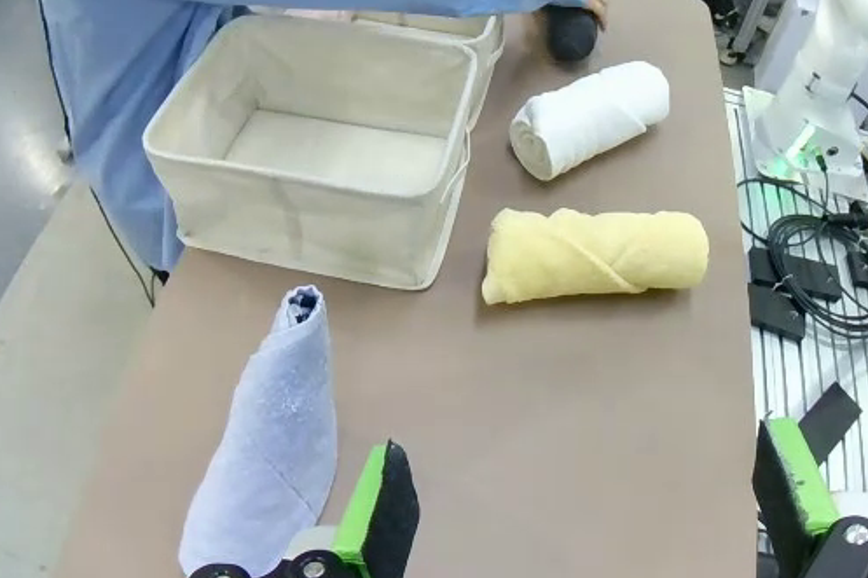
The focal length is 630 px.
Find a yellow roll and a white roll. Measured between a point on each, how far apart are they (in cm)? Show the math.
Yellow roll: pixel (566, 254), depth ≈ 57.4 cm
White roll: pixel (575, 123), depth ≈ 68.1 cm
Offset in the image plane ≈ 14.7 cm
Depth offset = 68.1 - 57.4 = 10.7 cm
Distance = √(offset in the image plane² + depth offset²) = √(14.7² + 10.7²) = 18.2 cm
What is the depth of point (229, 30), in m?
0.600
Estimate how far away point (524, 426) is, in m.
0.545
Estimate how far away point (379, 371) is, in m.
0.554
